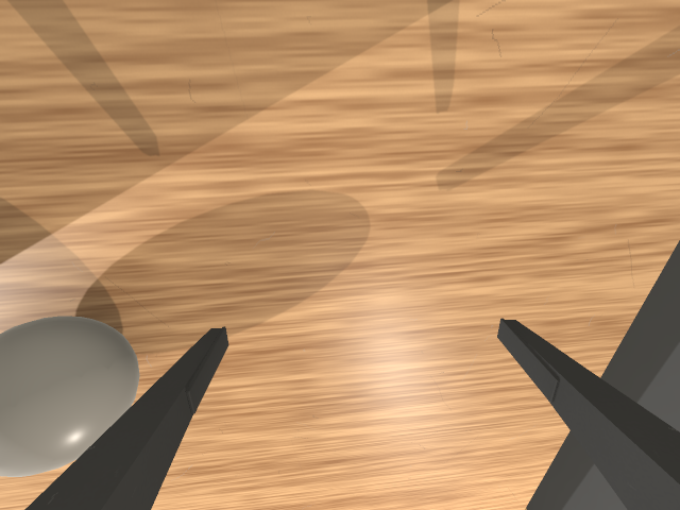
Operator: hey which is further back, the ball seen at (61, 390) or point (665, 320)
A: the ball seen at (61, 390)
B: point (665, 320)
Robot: B: point (665, 320)
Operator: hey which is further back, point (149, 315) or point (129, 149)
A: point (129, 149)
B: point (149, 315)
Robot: B: point (149, 315)
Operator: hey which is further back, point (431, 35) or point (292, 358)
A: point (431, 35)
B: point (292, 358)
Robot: B: point (292, 358)
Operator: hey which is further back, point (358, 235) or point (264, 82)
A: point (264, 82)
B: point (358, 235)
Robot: B: point (358, 235)
